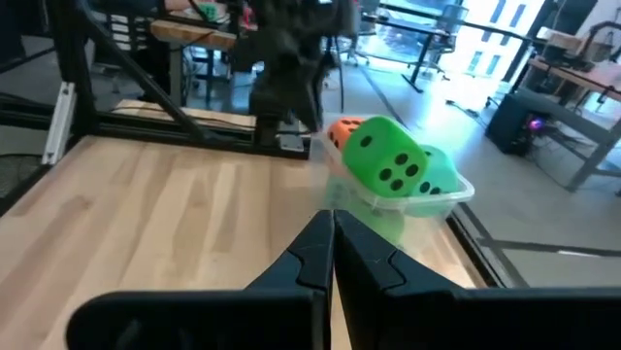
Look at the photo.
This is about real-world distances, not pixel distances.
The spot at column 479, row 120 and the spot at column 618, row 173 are 4.6 feet apart.
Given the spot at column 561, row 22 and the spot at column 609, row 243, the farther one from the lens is the spot at column 561, row 22.
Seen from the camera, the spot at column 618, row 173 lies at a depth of 9.1 feet.
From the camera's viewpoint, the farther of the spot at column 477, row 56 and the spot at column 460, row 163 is the spot at column 477, row 56.
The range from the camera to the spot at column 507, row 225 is 7.1 feet.
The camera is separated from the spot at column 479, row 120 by 12.6 feet.
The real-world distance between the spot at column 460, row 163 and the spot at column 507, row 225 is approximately 2.5 feet.
